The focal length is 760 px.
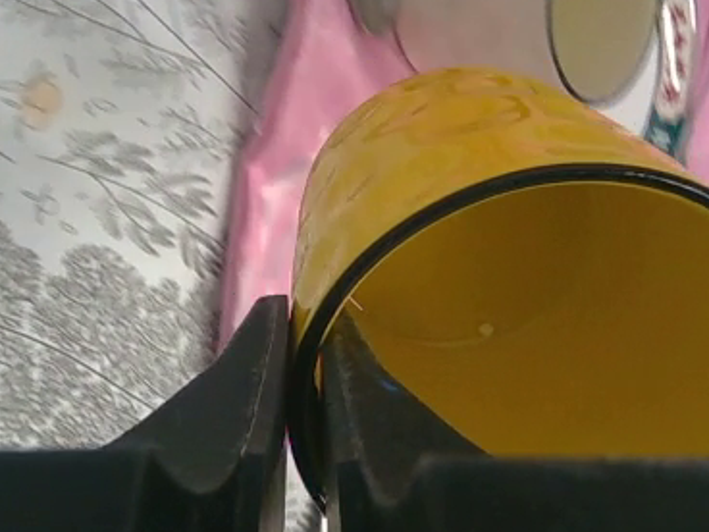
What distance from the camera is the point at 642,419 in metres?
0.162

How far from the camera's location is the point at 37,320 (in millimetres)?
257

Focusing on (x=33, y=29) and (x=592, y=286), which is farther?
(x=33, y=29)

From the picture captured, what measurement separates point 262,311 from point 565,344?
0.086 metres

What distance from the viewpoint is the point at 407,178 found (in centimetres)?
12.3

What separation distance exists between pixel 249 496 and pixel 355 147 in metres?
0.092

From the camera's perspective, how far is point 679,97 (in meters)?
0.521

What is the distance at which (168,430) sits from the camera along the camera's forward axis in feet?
0.266

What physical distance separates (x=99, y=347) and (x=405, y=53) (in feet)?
0.610

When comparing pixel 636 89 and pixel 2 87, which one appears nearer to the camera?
pixel 2 87

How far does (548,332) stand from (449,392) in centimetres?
2.9

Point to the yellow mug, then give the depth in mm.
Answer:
(540, 315), 194 mm

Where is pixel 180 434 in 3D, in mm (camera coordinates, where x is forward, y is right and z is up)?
(81, -19, -18)

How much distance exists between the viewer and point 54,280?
0.846ft

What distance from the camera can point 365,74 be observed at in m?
0.315

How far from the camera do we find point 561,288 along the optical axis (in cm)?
19.2

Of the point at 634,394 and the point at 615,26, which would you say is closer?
the point at 634,394

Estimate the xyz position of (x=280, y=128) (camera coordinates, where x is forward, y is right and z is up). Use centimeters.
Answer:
(29.0, -2.9, 5.3)
